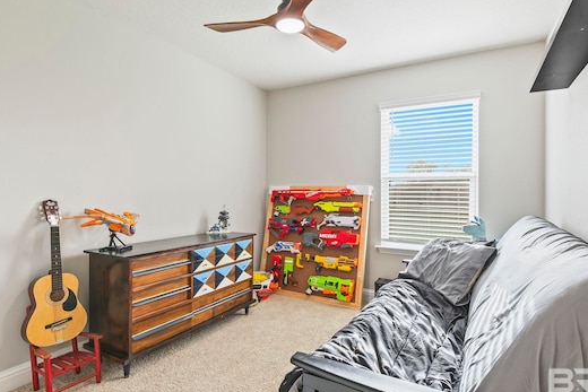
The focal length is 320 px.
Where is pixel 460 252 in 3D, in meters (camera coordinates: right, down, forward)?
(1.14, 0.39, 2.18)

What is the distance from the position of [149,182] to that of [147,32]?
1.29 meters

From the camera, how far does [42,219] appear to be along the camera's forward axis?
216cm

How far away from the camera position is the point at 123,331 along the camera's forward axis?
7.06 ft

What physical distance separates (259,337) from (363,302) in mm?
1362

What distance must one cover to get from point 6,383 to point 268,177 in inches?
122

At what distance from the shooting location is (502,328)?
3.28 ft

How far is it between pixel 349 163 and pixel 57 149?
275 cm

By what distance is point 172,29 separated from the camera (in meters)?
2.76

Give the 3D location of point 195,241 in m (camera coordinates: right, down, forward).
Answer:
(-0.86, 0.40, 2.81)

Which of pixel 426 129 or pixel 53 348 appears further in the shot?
pixel 426 129

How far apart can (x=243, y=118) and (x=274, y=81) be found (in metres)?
0.59

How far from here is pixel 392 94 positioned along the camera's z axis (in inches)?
138

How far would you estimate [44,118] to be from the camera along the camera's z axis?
219 cm

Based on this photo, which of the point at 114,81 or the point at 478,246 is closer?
the point at 478,246

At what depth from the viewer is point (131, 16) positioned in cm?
257

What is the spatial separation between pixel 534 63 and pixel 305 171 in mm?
2494

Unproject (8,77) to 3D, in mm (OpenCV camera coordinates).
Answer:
(-1761, -731, 2034)

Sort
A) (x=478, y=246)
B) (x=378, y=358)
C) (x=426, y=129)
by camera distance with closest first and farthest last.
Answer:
(x=378, y=358), (x=478, y=246), (x=426, y=129)

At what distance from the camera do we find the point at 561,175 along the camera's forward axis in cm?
212

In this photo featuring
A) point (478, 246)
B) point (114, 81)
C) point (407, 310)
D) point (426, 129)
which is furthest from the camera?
point (426, 129)

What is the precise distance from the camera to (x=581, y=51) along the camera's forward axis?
1399 mm
